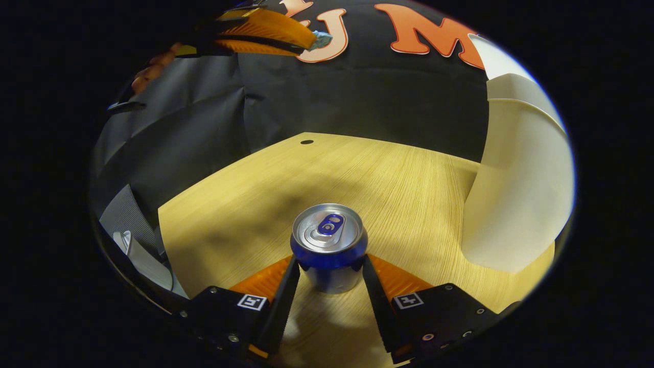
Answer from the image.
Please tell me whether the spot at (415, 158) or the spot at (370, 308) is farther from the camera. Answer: spot at (415, 158)
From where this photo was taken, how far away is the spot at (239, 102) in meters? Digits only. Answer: 0.55
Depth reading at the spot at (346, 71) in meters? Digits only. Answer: 0.39
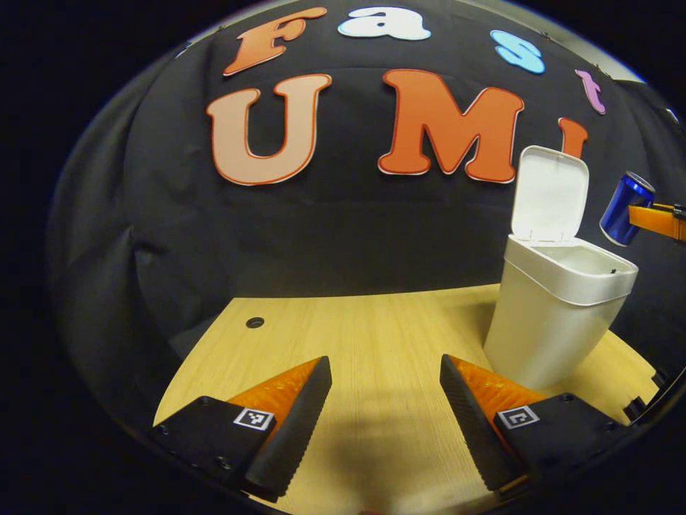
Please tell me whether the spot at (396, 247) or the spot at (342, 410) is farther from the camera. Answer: spot at (396, 247)
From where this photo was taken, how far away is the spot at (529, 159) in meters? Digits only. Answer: 0.25
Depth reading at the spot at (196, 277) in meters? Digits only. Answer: 0.56
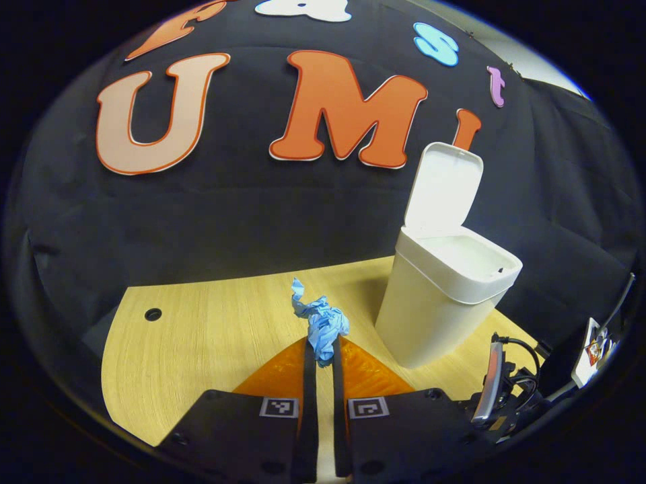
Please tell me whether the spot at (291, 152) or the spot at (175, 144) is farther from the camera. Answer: spot at (291, 152)
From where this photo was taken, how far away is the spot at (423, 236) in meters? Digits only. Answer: 0.39
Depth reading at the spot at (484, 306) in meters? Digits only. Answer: 0.26
